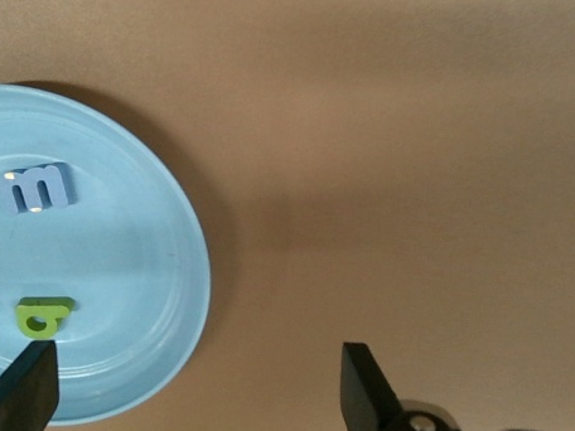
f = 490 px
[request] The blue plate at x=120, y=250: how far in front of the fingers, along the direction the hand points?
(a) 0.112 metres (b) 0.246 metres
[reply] (a)
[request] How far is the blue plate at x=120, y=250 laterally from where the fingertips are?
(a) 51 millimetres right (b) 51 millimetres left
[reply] (b)
